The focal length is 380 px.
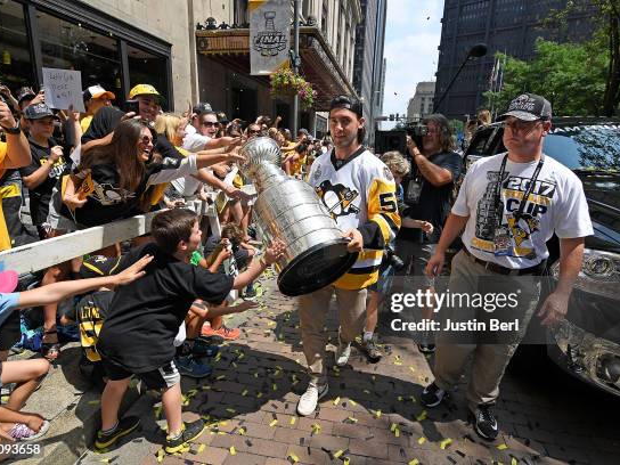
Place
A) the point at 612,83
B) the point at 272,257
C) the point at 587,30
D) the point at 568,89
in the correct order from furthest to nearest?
1. the point at 587,30
2. the point at 568,89
3. the point at 612,83
4. the point at 272,257

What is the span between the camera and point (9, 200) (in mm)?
3241

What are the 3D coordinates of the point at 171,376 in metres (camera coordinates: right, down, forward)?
(-0.85, 0.88, 2.33)

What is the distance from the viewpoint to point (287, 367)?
10.8ft

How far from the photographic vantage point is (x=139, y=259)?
2273mm

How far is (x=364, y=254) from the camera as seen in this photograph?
2.65 metres

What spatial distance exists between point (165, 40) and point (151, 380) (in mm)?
10732

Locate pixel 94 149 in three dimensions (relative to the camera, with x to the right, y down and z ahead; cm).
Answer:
(-166, -64, 293)

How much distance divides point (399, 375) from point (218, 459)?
5.42ft

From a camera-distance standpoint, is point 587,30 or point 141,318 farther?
point 587,30

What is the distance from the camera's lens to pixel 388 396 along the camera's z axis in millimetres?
2999

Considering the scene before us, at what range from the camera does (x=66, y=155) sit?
436 centimetres

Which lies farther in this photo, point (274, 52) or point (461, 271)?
point (274, 52)

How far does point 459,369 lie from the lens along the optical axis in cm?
277

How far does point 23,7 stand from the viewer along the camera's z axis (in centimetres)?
668

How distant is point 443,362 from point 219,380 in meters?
1.77

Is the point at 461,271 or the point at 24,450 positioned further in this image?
the point at 461,271

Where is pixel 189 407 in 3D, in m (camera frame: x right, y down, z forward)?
(-0.88, 1.27, 2.76)

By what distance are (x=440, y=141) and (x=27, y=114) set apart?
4.10 meters

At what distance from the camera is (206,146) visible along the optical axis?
13.8 ft

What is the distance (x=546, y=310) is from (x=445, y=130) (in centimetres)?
203

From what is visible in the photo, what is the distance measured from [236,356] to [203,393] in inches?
21.6

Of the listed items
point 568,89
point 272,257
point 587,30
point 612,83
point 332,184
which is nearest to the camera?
point 272,257
